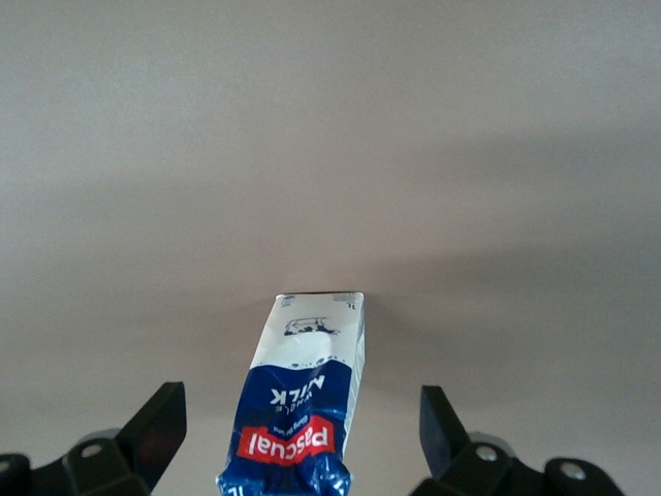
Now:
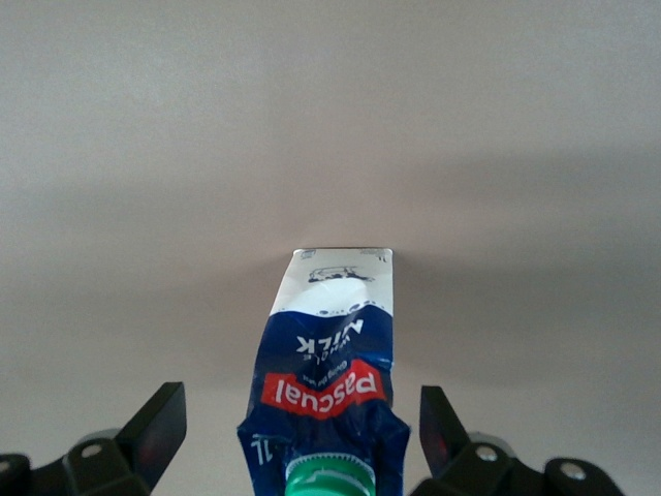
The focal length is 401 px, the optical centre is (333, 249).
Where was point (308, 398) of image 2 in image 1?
[276, 447]
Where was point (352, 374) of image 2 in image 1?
[310, 429]
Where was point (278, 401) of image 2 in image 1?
[251, 453]
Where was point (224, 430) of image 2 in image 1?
[220, 452]
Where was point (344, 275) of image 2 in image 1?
[314, 328]
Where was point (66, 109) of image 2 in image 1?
[71, 177]
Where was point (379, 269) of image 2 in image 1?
[347, 318]
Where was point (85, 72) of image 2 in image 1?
[86, 147]
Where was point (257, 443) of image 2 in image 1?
[233, 490]
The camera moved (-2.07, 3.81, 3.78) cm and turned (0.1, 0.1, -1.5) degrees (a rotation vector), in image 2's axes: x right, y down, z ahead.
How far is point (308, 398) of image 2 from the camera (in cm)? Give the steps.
In image 1: (276, 447)
Lens distortion: small
Without the rotation = (276, 447) rotated by (-0.1, -0.1, 1.5) degrees = (270, 446)
Parallax in y = 446 - 398 = 48 px
Pixels from centre = 446 - 249 = 197 px
Depth = (focal length · move down - pixels from centre · move ahead) / parallax = (401 · 3.81 - 197 · 3.78) / 48 = (1527.81 - 744.66) / 48 = 783.15 / 48 = 16.3 cm
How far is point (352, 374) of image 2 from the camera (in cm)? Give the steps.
In image 1: (310, 429)
Lens distortion: small
Without the rotation = (310, 429) rotated by (-0.1, -0.1, 1.5) degrees = (305, 429)
Parallax in y = 429 - 374 = 55 px
Pixels from centre = 429 - 249 = 180 px
Depth = (focal length · move down - pixels from centre · move ahead) / parallax = (401 · 3.81 - 180 · 3.78) / 55 = (1527.81 - 680.4) / 55 = 847.41 / 55 = 15.4 cm
